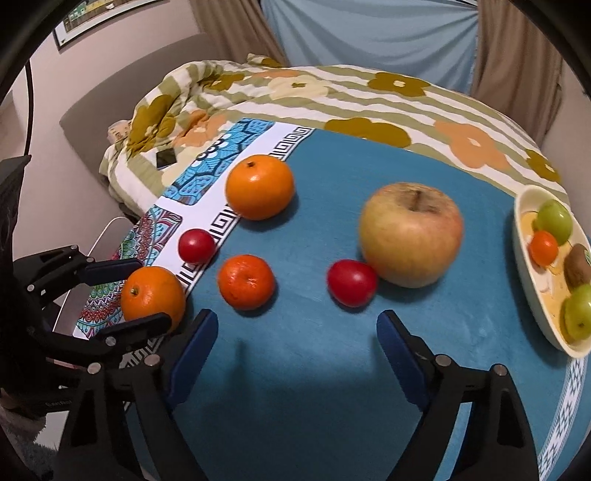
Question: Depth of the flowered quilt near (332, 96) from the viewer (meters)? Digits only.
Answer: 0.716

Question: Depth of the tomato from the viewer (meters)? Digits only.
Answer: 0.139

Question: Depth of the mandarin from the viewer (meters)? Digits only.
Answer: 0.144

Question: Is the breadth of the tomato smaller than 0.02 m? True or false?
Answer: false

Question: How wide must the gripper open to fit around the mandarin (meters)? Digits only.
Answer: 0.038

Question: Using depth, how far is the flowered quilt from the tomato near (351, 283) (meters)? Digits only.
Answer: 0.858

